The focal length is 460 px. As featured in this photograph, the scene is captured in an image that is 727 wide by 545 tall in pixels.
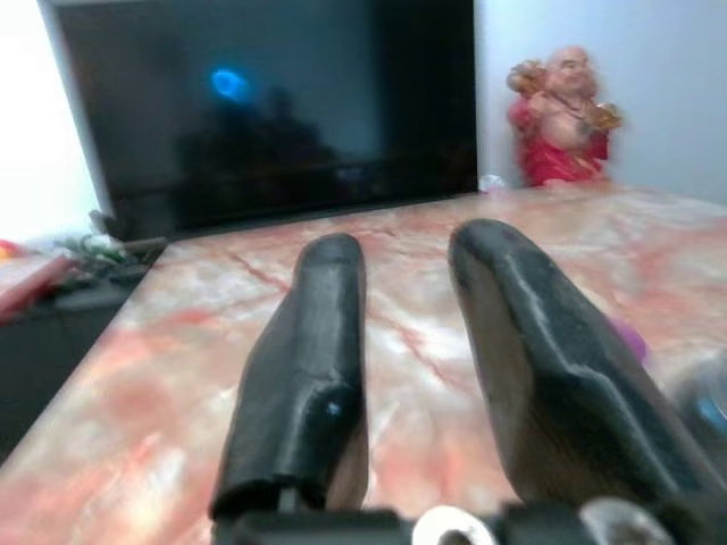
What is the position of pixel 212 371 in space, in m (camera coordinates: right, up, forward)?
(-0.129, -0.095, 0.398)

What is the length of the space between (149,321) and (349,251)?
0.500 meters

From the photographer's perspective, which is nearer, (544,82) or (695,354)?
(695,354)

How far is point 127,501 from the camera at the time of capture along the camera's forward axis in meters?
0.269

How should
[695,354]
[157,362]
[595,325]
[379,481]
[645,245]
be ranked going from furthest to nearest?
1. [645,245]
2. [157,362]
3. [695,354]
4. [379,481]
5. [595,325]

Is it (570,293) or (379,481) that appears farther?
(379,481)

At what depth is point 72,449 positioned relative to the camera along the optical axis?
1.052ft

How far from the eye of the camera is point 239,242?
82.1 centimetres

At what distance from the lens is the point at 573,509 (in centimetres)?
6.2

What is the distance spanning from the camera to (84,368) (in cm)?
43.1

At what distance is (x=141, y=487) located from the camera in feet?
0.912

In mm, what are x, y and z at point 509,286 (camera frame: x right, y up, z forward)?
(23, -4, 72)

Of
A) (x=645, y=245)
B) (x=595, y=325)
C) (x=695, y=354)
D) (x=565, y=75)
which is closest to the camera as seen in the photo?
(x=595, y=325)

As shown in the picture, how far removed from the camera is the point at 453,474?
0.850 feet

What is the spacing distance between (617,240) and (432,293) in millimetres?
292

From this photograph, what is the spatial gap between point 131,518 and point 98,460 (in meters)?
0.069

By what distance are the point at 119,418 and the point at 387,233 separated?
0.500 metres

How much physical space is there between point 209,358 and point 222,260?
0.332 metres

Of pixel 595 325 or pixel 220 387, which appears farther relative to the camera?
pixel 220 387

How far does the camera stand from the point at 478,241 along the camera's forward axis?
88 mm

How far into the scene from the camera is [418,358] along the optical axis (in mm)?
381

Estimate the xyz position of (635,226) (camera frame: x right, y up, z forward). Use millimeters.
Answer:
(401, 53, 657)

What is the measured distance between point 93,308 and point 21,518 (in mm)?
527
